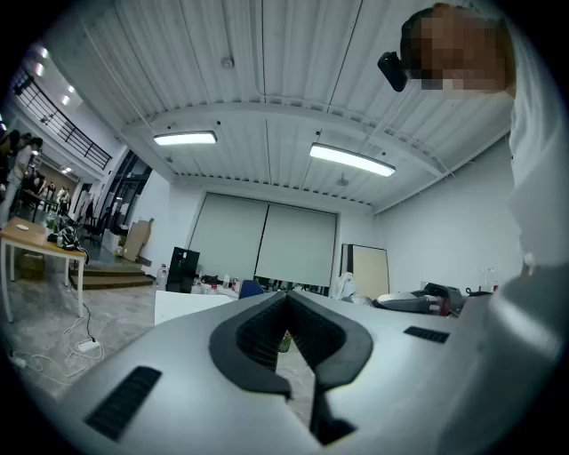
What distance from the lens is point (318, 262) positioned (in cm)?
325.8

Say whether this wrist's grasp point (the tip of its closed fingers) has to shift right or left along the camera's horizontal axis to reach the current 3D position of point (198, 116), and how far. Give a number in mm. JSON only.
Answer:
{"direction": "left", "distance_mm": 1276}

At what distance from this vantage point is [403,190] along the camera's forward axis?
235.0cm

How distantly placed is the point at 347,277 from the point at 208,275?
316.5 centimetres

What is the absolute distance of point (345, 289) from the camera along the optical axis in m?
2.14

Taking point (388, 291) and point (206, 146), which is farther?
point (388, 291)

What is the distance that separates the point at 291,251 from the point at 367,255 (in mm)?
1821

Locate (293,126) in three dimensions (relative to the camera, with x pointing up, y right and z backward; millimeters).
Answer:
(1433, 122, -1655)

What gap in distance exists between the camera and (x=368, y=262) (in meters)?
2.70

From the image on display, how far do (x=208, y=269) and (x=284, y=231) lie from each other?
7.109 ft

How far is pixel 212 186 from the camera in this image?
10.967 ft

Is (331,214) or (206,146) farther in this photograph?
(331,214)

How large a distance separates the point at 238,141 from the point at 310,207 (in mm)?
2278

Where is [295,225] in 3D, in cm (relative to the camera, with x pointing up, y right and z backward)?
(4.1, 26.8, -347.2)

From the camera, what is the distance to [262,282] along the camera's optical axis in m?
3.10

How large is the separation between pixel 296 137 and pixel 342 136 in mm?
689

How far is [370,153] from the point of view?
1.79 m

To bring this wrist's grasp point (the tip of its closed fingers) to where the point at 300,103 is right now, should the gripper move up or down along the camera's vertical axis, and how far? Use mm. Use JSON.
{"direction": "up", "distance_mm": 1564}

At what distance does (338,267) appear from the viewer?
3.02 meters

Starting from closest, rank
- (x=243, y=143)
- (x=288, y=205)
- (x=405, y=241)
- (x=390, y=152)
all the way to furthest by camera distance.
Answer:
(x=390, y=152)
(x=243, y=143)
(x=405, y=241)
(x=288, y=205)

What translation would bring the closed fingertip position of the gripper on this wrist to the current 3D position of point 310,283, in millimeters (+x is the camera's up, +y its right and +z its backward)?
(-1330, 616, -3015)

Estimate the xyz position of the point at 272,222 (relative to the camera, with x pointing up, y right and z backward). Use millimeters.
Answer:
(110, -331, -3460)

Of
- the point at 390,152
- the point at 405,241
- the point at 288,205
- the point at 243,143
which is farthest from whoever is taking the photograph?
the point at 288,205

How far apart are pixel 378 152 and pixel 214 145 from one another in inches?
113.38

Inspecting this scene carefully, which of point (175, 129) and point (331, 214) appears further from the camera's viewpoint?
point (331, 214)

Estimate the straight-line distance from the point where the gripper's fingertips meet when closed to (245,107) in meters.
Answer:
2.02

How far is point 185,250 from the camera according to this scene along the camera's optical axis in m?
2.38
